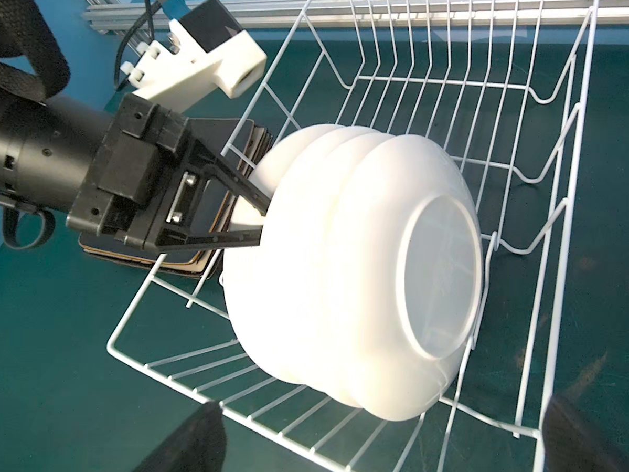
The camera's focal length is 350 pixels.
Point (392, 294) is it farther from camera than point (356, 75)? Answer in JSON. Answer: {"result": false}
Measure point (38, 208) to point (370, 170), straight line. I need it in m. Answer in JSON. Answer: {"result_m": 0.203}
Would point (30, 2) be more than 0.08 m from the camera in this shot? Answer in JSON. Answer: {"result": true}
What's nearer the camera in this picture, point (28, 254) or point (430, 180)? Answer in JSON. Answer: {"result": "point (430, 180)"}
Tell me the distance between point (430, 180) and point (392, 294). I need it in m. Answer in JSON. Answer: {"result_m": 0.086}
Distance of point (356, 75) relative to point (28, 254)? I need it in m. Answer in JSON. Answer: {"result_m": 0.574}
